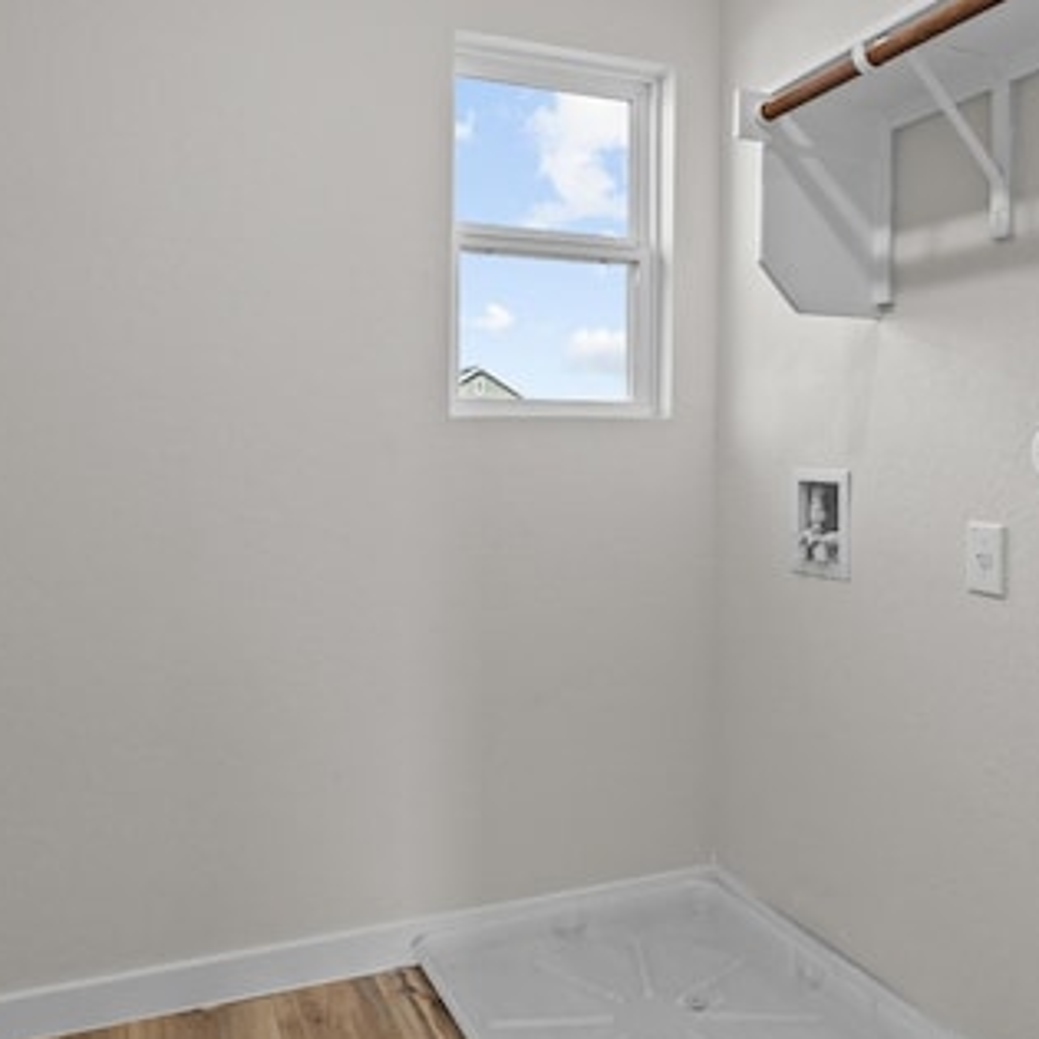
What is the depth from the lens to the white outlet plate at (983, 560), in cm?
172.7
